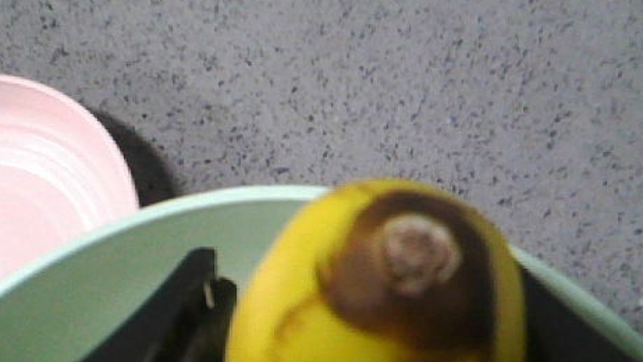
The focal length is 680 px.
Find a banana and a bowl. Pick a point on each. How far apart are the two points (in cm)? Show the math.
Banana: pixel (377, 340), depth: about 7.1 cm
Bowl: pixel (6, 169), depth: about 28.9 cm
Gap across the image: about 14.1 cm
Depth gap = 28.9 - 7.1 = 21.8 cm
Distance = sqrt(gap across the image^2 + depth gap^2) = sqrt(14.1^2 + 21.8^2) = 26.0 cm
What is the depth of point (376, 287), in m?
0.07
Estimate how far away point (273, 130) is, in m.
0.28
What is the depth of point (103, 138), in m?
0.26
